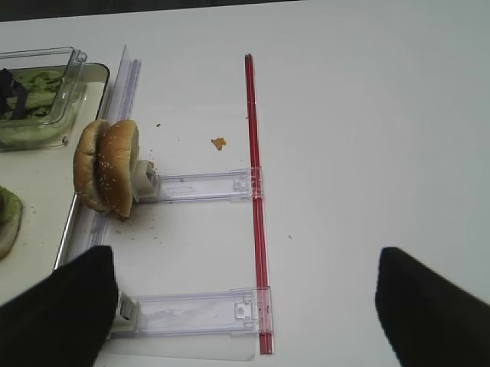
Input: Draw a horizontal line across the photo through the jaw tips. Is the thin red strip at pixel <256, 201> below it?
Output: no
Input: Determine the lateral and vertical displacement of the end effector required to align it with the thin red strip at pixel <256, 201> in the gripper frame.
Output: right by 1.2 cm, down by 10.0 cm
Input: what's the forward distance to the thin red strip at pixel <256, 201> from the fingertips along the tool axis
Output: 25.6 cm
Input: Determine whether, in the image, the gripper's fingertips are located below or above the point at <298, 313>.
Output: above
